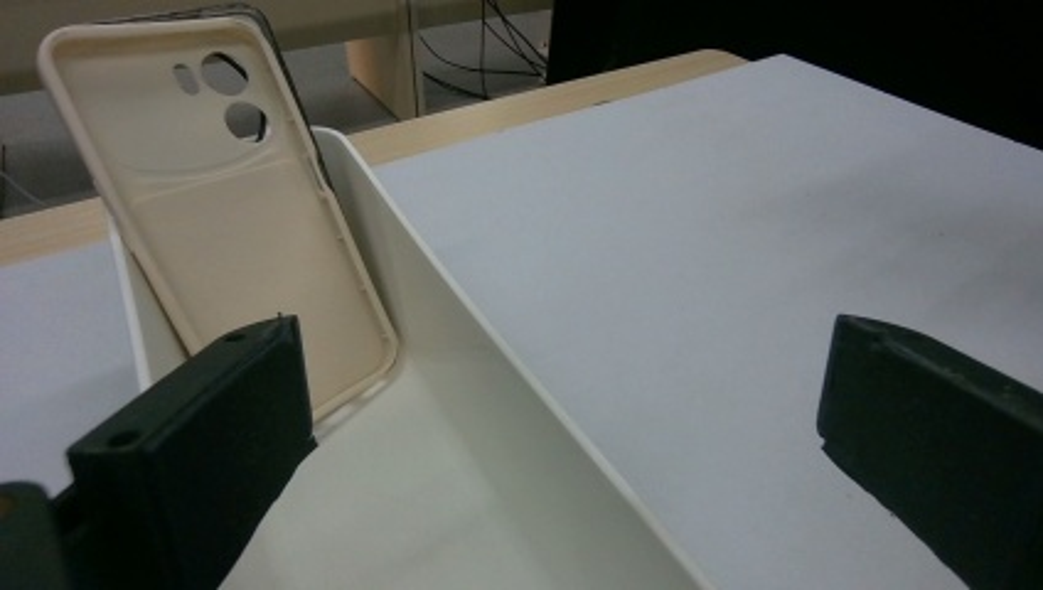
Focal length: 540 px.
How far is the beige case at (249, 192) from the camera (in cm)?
21.4
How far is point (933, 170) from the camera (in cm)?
44.4
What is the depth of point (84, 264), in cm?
31.7
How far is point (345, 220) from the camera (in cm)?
27.3
